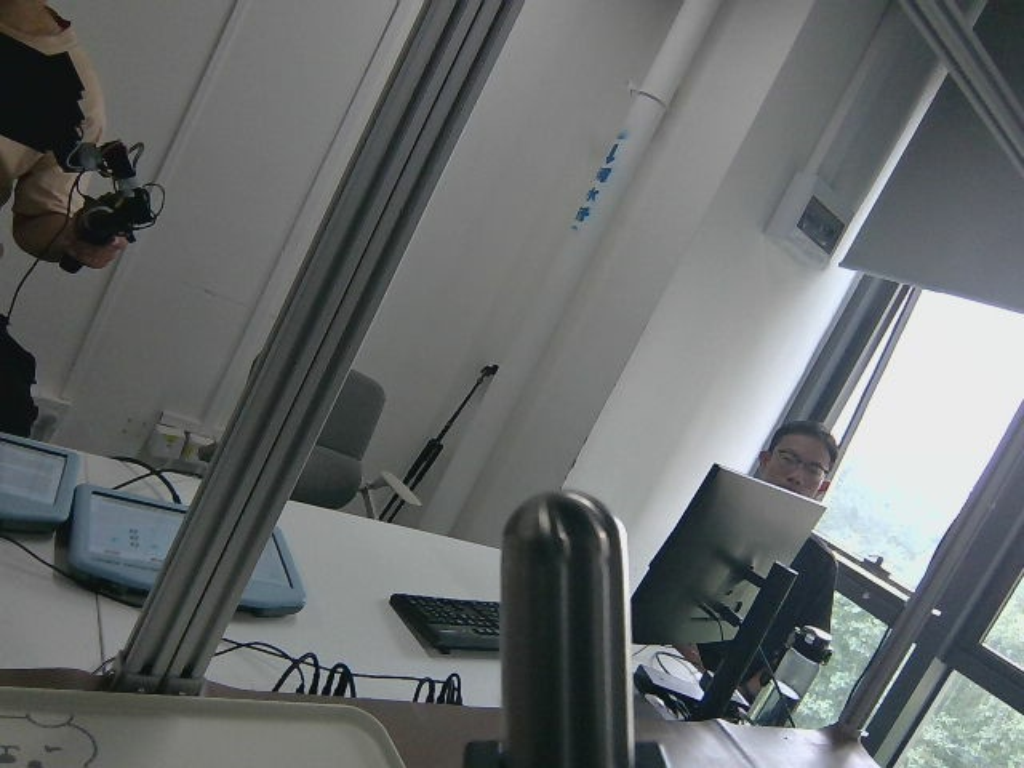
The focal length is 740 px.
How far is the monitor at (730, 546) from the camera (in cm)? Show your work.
Real size: about 31.5 cm
Edge pixels: (668, 643), (771, 484)
Size in pixels = sqrt((771 - 668)^2 + (643 - 484)^2) = 189 px
Distance = focal length * real size / size in pixels = 740 * 31.5 / 189 = 123.3 cm
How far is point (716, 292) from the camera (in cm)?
258.5
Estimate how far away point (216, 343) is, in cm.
248.8
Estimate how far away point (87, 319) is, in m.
2.27
